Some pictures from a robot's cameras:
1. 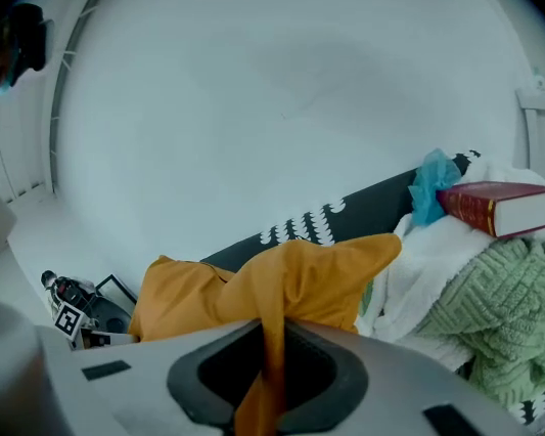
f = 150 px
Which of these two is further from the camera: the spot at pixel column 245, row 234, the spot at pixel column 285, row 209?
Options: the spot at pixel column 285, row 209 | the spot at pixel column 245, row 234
the spot at pixel column 245, row 234
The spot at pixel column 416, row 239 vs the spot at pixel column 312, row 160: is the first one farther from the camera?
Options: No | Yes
No
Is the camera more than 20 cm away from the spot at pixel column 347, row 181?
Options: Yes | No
Yes
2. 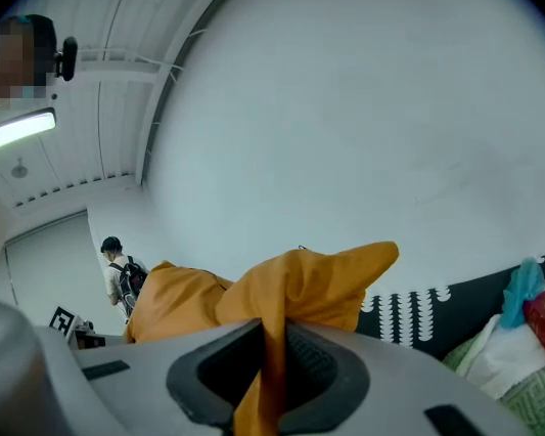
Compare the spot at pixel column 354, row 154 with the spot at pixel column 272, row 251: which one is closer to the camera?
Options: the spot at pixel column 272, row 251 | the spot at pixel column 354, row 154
the spot at pixel column 354, row 154
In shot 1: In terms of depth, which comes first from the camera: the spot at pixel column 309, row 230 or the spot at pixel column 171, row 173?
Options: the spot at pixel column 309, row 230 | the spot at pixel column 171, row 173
the spot at pixel column 309, row 230
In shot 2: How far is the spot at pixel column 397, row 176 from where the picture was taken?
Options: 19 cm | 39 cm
39 cm
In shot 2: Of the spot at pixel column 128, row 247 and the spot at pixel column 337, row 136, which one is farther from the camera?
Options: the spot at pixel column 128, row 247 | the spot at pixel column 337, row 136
the spot at pixel column 128, row 247
